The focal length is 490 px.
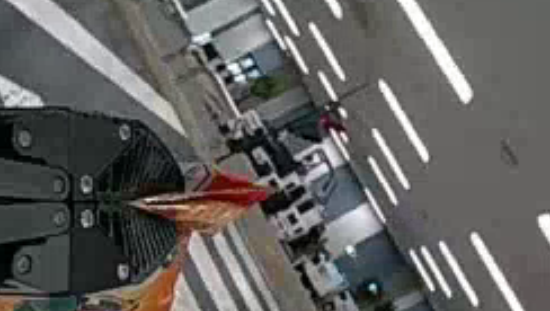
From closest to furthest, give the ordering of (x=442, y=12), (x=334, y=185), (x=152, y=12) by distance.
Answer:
(x=442, y=12) < (x=152, y=12) < (x=334, y=185)

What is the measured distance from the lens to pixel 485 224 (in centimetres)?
543.6

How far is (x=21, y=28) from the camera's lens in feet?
11.302

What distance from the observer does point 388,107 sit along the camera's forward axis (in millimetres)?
7032

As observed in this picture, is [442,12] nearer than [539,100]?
No

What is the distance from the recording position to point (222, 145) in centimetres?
731.1

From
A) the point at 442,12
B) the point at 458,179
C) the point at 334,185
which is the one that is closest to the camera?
the point at 442,12

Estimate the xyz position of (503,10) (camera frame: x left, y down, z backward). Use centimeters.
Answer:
(-143.0, -91.2, -298.1)

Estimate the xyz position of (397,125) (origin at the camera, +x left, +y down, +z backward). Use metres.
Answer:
(-1.796, -0.442, -7.029)

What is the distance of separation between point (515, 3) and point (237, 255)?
396.8 centimetres

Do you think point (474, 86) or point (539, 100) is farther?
point (474, 86)

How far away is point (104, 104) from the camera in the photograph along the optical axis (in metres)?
4.205

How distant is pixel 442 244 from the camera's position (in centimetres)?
809.7

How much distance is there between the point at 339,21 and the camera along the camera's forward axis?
732.6 cm

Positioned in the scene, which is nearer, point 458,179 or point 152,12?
point 458,179

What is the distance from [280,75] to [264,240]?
875.2cm

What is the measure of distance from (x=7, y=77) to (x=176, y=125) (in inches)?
148.24

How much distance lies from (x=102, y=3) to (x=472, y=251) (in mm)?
5847

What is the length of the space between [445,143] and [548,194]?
1.964 meters

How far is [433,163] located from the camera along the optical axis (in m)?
6.317

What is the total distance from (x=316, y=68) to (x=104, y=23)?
637.0cm

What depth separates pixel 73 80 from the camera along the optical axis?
3797 millimetres

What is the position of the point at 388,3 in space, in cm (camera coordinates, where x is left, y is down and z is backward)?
(-117.1, -154.6, -502.2)
